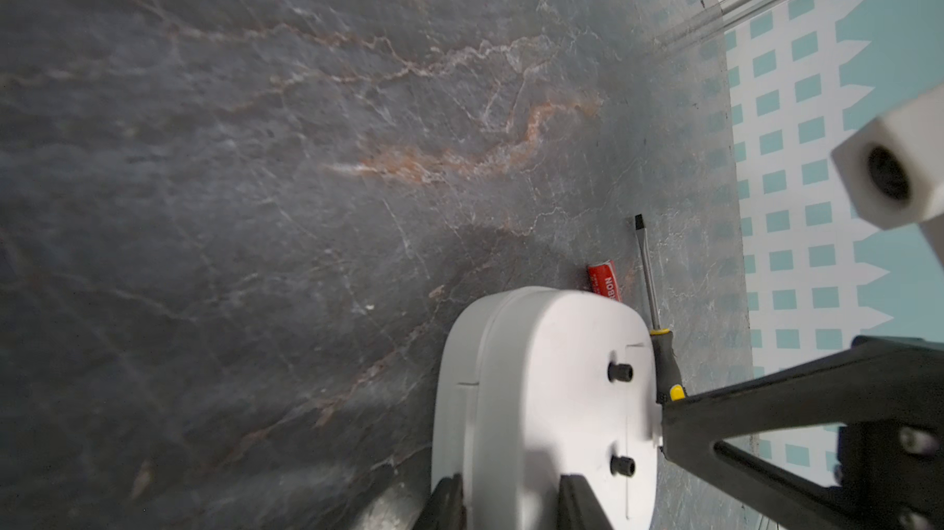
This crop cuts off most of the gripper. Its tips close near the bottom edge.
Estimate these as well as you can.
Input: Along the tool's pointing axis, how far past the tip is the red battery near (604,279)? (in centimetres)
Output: approximately 10.7 centimetres
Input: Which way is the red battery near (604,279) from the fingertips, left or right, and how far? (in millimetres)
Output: right by 52 millimetres
